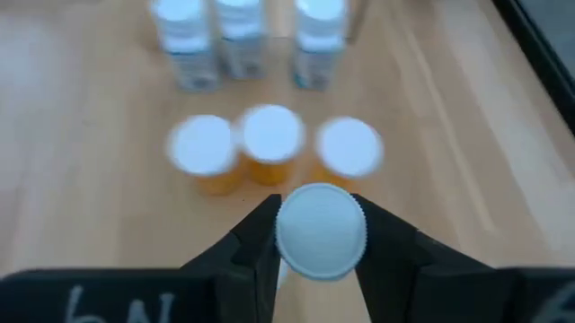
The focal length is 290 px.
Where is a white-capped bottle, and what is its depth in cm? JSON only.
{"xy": [240, 13], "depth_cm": 23.7}
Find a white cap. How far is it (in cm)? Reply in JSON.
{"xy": [350, 149], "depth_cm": 20.5}
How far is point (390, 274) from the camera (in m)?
0.07
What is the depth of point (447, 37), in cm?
40.9
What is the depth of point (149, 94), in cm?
34.8
